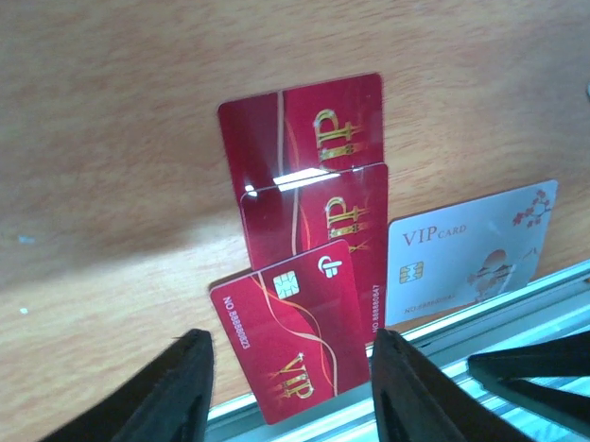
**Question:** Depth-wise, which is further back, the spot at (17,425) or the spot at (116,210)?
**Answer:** The spot at (17,425)

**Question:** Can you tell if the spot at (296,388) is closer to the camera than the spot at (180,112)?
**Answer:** No

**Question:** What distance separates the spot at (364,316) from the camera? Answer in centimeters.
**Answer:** 16.0 cm

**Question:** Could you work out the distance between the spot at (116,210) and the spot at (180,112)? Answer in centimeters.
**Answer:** 3.5 cm

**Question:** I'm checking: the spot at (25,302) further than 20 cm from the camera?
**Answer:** No

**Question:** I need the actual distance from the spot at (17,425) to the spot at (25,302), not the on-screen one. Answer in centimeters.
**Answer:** 5.3 cm

